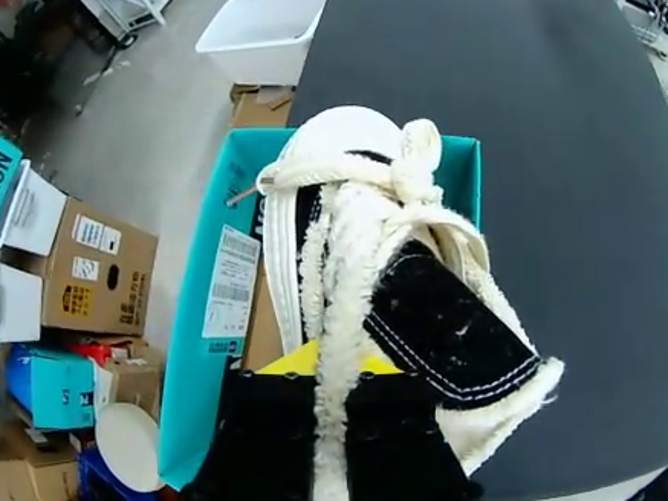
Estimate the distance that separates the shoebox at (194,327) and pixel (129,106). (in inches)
~90.0 inches
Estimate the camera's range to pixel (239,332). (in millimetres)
~331 millimetres
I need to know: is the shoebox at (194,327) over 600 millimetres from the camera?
no
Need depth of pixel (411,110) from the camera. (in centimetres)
~40.2 centimetres
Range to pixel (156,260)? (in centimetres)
~137.6 centimetres
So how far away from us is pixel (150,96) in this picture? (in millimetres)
~1731 millimetres
